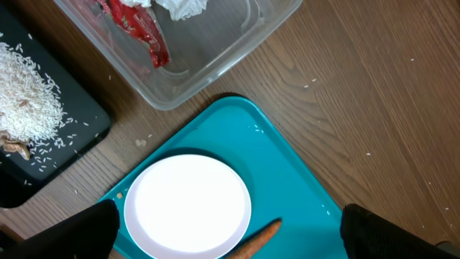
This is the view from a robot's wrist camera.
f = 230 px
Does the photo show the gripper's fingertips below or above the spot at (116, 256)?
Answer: above
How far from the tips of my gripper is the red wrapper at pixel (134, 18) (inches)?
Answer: 10.1 inches
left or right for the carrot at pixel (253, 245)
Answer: right
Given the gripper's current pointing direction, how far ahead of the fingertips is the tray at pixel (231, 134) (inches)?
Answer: 9.4 inches
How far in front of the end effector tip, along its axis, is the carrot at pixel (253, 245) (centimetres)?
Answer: 18.7 centimetres
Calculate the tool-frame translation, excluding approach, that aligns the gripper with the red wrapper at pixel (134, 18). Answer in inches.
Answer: left 4.3 inches, then up 2.8 inches
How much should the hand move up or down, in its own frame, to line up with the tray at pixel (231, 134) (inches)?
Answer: down 3.4 inches
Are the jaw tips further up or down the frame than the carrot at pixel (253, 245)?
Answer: up
